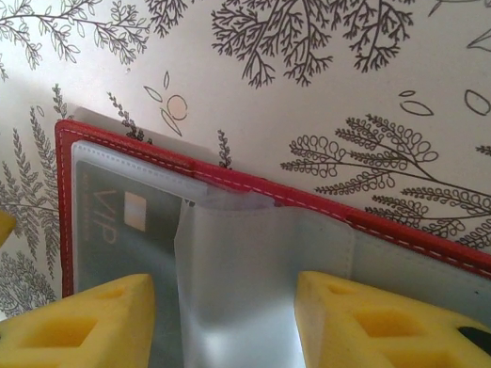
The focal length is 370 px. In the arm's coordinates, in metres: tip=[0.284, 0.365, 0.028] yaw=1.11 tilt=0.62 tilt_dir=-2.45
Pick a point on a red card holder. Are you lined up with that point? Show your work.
Red card holder: at (470, 260)
Spot straight below the gripper: (236, 280)
Gap right in the image ≈ 0.051 m
Gap up in the image ≈ 0.016 m
Image right, in the arm's axes = (cos(yaw), sin(yaw)) = (cos(1.11), sin(1.11)) = (0.445, 0.896)
Image up, in the arm's axes = (-sin(yaw), cos(yaw)) = (-0.896, 0.445)
Move = gap right · image right + gap up · image up = 0.051 · (0.445, 0.896) + 0.016 · (-0.896, 0.445) = (0.008, 0.053) m
Goal = tip + move = (0.284, 0.365) + (0.008, 0.053) = (0.292, 0.418) m
Distance to move = √(0.008² + 0.053²) = 0.054 m
Lined up (within 0.02 m)? 0.054 ≥ 0.02, so no
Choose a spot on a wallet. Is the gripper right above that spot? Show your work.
Wallet: at (226, 257)
Spot straight below the gripper: (236, 280)
Gap right in the image ≈ -0.003 m
Gap up in the image ≈ 0.006 m
Image right, in the arm's axes = (cos(yaw), sin(yaw)) = (cos(1.11), sin(1.11)) = (0.445, 0.896)
Image up, in the arm's axes = (-sin(yaw), cos(yaw)) = (-0.896, 0.445)
Move = gap right · image right + gap up · image up = -0.003 · (0.445, 0.896) + 0.006 · (-0.896, 0.445) = (-0.007, 0.000) m
Goal = tip + move = (0.284, 0.365) + (-0.007, 0.000) = (0.277, 0.365) m
Distance to move = √((-0.007)² + 0.000²) = 0.007 m
Lined up (within 0.02 m)? 0.007 < 0.02, so yes
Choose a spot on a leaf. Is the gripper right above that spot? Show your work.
Leaf: at (414, 107)
Spot straight below the gripper: (236, 280)
Gap right in the image ≈ 0.038 m
Gap up in the image ≈ 0.047 m
Image right, in the arm's axes = (cos(yaw), sin(yaw)) = (cos(1.11), sin(1.11)) = (0.445, 0.896)
Image up, in the arm's axes = (-sin(yaw), cos(yaw)) = (-0.896, 0.445)
Move = gap right · image right + gap up · image up = 0.038 · (0.445, 0.896) + 0.047 · (-0.896, 0.445) = (-0.025, 0.055) m
Goal = tip + move = (0.284, 0.365) + (-0.025, 0.055) = (0.259, 0.420) m
Distance to move = √((-0.025)² + 0.055²) = 0.060 m
Lined up (within 0.02 m)? 0.060 ≥ 0.02, so no
